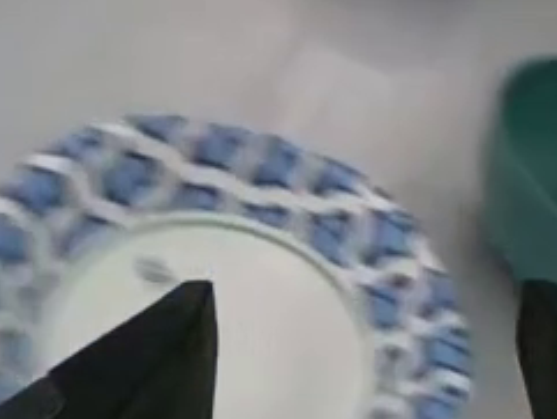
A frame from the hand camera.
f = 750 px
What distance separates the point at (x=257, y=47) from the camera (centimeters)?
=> around 46.5 centimeters
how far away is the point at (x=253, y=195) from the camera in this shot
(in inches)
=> around 13.0 inches
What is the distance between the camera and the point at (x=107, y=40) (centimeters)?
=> around 43.5 centimeters
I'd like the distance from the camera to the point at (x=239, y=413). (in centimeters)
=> around 28.2 centimeters
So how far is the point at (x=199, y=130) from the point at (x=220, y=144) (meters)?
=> around 0.011 meters
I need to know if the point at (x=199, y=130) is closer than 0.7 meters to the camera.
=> yes
